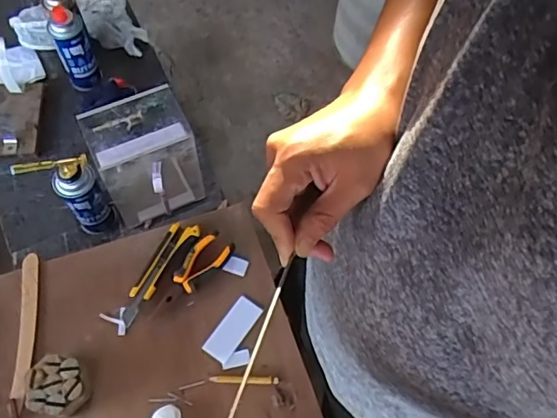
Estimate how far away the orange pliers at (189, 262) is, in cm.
75.9
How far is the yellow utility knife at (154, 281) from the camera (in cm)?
74.9
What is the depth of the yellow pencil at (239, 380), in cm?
69.9
